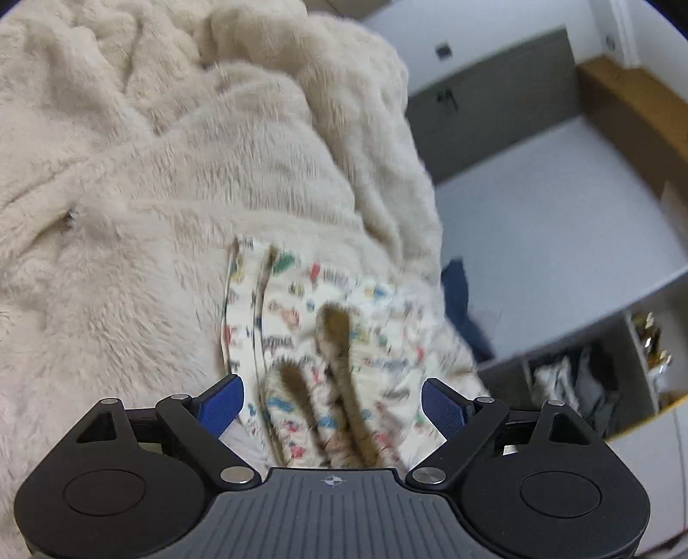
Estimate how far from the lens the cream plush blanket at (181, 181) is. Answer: 0.22 m
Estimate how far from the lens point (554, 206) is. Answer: 1.73 m
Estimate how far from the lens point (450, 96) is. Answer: 1.71 m
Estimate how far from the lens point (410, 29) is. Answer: 1.33 m
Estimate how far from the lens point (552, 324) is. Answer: 1.55 m
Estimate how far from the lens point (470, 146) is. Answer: 2.06 m
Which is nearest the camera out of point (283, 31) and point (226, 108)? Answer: point (226, 108)
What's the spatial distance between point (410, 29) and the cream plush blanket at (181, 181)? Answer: 1.93 m
